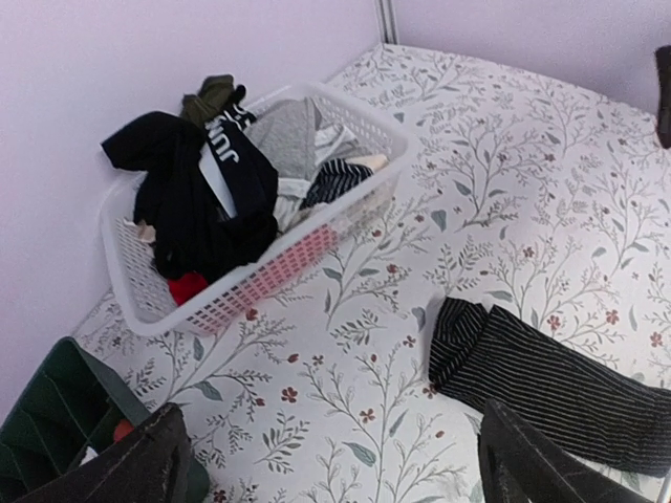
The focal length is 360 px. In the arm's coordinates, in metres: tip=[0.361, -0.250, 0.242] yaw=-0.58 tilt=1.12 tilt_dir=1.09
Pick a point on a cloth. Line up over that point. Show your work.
Cloth: at (611, 419)
Where the gripper would land: (385, 465)
Gap right in the picture ≈ 0.214 m
Gap up in the picture ≈ 0.002 m
Picture right, in the arm's axes = (cos(yaw), sin(yaw)) = (cos(-0.58), sin(-0.58)) = (0.836, -0.548)
Picture up, in the arm's axes = (-sin(yaw), cos(yaw)) = (0.548, 0.836)
Move = gap right × picture right + gap up × picture up = 0.214 × (0.836, -0.548) + 0.002 × (0.548, 0.836) = (0.180, -0.116) m
Goal = tip + move = (0.361, -0.250) + (0.180, -0.116) = (0.541, -0.366) m
Length of the move = √(0.180² + (-0.116)²) = 0.214 m
Lined up before moving (within 0.02 m)? 0.214 ≥ 0.02, so no
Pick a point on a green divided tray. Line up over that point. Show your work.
Green divided tray: at (70, 408)
Where the gripper would land: (385, 465)
Gap right in the picture ≈ -0.329 m
Gap up in the picture ≈ 0.022 m
Picture right, in the arm's axes = (cos(yaw), sin(yaw)) = (cos(-0.58), sin(-0.58)) = (0.836, -0.548)
Picture up, in the arm's axes = (-sin(yaw), cos(yaw)) = (0.548, 0.836)
Move = gap right × picture right + gap up × picture up = -0.329 × (0.836, -0.548) + 0.022 × (0.548, 0.836) = (-0.263, 0.199) m
Goal = tip + move = (0.361, -0.250) + (-0.263, 0.199) = (0.098, -0.051) m
Length of the move = √((-0.263)² + 0.199²) = 0.330 m
Lined up before moving (within 0.02 m)? 0.330 ≥ 0.02, so no
